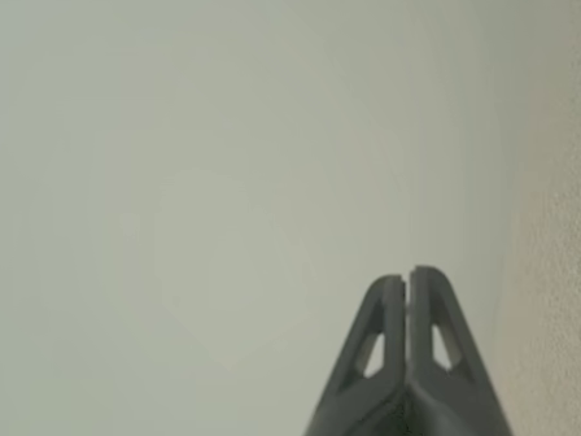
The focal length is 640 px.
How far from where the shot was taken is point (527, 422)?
401 millimetres

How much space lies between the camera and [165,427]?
1.01 metres

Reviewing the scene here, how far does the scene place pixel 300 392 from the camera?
0.97 meters

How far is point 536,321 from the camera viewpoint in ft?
1.25

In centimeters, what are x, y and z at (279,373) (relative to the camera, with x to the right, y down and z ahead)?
(-1.2, 22.3, 95.4)

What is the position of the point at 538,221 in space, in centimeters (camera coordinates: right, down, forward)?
(15.3, 0.3, 37.8)

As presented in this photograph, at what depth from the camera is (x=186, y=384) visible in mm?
966

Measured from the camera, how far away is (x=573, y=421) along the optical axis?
0.32m

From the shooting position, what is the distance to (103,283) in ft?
2.89

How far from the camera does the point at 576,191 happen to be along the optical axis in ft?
1.02

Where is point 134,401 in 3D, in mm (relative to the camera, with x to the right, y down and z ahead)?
(-217, 261, 984)

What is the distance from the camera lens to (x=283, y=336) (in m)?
0.92
